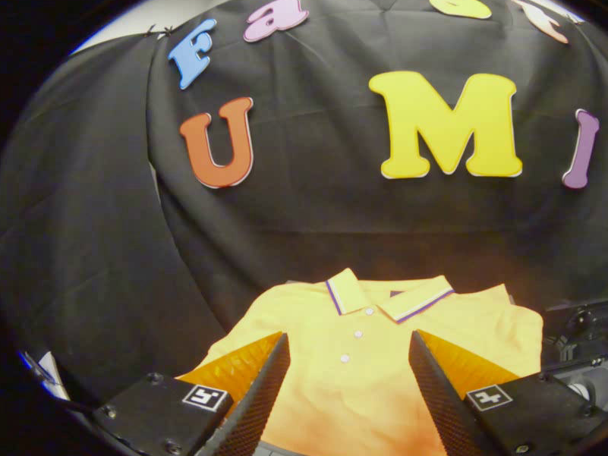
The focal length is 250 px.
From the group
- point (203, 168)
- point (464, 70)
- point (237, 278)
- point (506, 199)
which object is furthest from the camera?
point (237, 278)

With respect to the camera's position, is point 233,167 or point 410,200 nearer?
point 410,200

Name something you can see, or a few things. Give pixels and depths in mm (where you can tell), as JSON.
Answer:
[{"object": "dark grey washing machine", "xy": [593, 359]}, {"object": "plain black cloth wall", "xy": [316, 215], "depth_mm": 720}, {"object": "bright yellow short-sleeved polo shirt", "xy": [362, 375], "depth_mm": 194}]

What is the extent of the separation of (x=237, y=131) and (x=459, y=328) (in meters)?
0.779

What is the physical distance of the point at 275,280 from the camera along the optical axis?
89.3cm

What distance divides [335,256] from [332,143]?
0.390 m

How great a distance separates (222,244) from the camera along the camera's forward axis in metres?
0.893

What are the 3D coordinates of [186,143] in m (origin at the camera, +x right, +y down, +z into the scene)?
(-0.459, -0.363, 0.788)

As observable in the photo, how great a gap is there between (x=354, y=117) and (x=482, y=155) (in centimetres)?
33.7

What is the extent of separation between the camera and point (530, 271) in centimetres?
52.9

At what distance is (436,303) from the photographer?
27.2 centimetres

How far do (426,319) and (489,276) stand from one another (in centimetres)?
54.3

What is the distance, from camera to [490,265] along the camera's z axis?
22.56 inches

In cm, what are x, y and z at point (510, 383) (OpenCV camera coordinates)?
(7.2, 6.7, 4.6)

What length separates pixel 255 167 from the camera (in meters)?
0.724

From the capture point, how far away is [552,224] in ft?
1.465

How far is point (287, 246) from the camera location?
0.813 m

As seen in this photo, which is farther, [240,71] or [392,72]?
[240,71]
